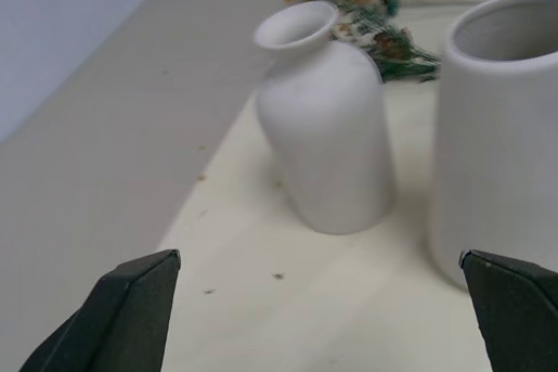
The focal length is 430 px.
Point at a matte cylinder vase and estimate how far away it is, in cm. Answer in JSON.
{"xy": [319, 99], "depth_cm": 21.0}
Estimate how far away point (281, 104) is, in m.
0.216
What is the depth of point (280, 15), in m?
0.225
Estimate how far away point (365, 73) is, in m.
0.216
